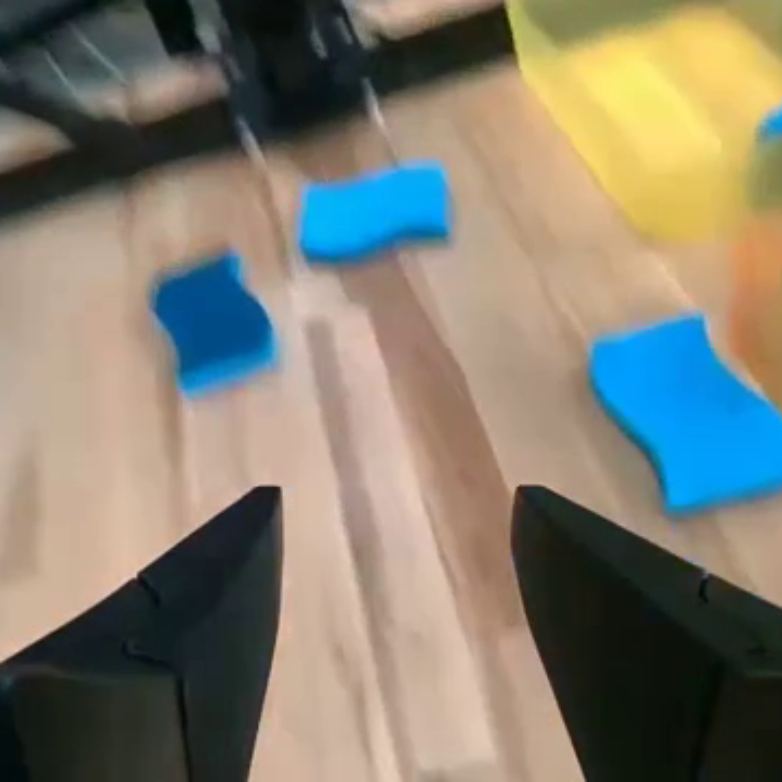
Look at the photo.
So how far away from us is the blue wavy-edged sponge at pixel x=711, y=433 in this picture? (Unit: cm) Roughly 34.5 centimeters.
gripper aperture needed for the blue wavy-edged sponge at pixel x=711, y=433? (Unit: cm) Roughly 6.1 centimeters.
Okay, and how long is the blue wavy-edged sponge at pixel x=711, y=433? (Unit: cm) Roughly 10.5 centimeters.
